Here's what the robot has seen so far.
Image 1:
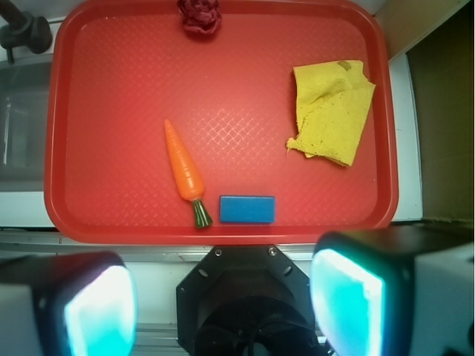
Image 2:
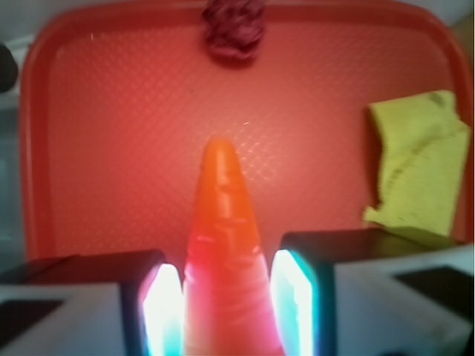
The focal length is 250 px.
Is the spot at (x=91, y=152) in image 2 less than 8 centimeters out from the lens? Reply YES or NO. NO
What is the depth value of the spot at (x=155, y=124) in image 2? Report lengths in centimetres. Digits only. 19.9
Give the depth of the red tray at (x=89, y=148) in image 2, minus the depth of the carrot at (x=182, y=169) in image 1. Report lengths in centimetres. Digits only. -7.5
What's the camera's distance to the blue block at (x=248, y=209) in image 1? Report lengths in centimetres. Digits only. 27.2
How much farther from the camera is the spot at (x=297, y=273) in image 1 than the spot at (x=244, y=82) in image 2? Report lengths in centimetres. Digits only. 5.8
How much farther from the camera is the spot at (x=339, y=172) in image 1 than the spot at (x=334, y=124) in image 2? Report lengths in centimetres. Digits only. 8.6
